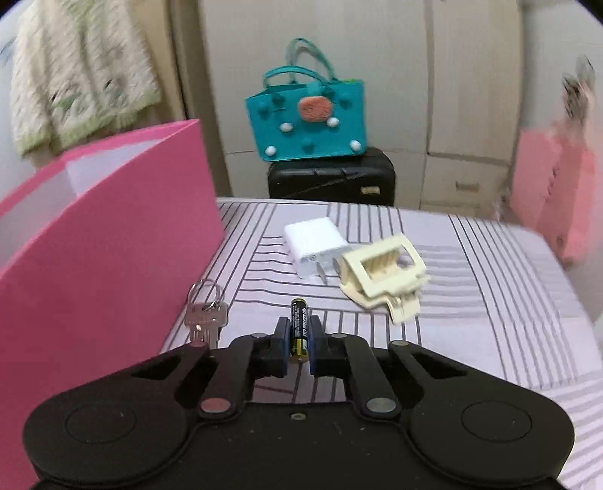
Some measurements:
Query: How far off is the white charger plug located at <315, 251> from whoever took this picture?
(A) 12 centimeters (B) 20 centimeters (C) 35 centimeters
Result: B
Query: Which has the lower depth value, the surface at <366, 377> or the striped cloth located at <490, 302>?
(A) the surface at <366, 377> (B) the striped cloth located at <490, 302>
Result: A
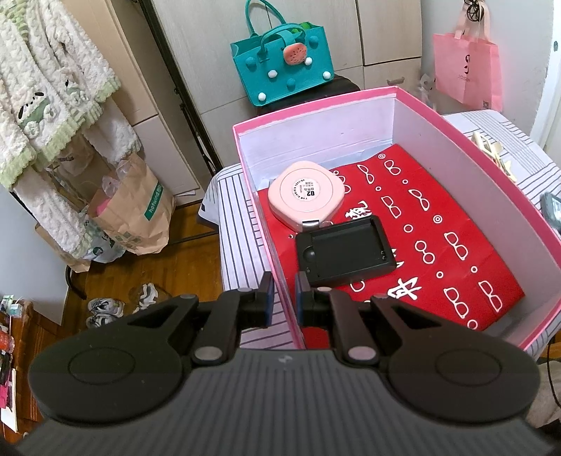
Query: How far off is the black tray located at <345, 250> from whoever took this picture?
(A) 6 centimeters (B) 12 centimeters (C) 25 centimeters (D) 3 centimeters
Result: C
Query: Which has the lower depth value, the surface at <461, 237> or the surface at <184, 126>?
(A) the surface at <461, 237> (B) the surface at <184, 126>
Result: A
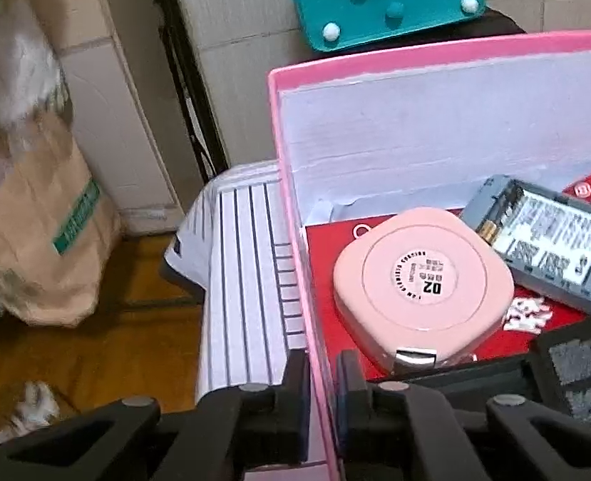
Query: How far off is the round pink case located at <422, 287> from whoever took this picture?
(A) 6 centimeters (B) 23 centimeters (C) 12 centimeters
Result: B
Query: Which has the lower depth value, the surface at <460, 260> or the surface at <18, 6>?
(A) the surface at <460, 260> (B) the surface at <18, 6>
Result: A
